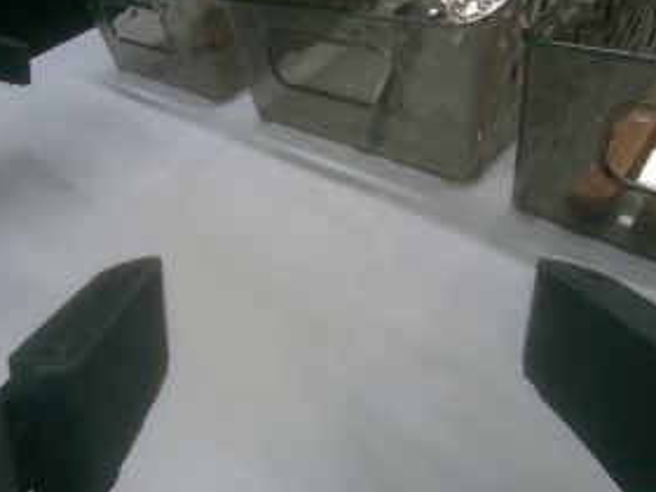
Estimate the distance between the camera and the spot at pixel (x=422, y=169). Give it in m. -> 0.25 meters
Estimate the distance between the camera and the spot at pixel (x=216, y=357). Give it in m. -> 0.20 meters
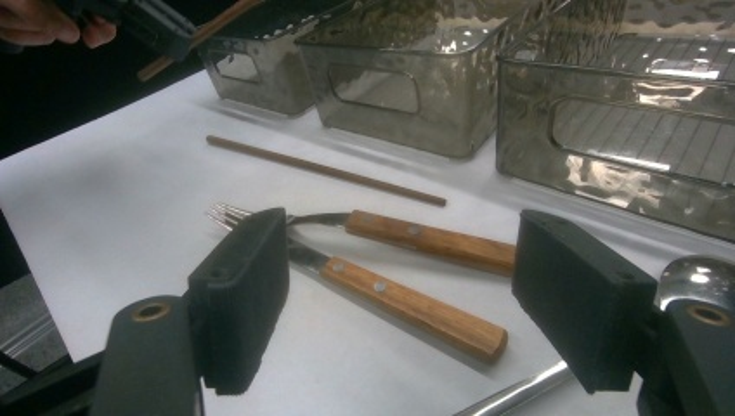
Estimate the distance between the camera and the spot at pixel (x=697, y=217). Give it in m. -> 0.18 meters
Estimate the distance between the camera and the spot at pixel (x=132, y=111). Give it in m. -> 0.47 meters
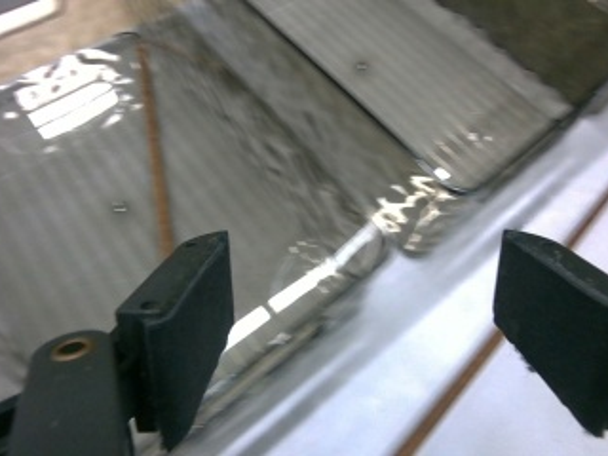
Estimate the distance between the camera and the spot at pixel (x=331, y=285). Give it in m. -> 0.22 meters
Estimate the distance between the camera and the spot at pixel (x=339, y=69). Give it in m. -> 0.29 meters
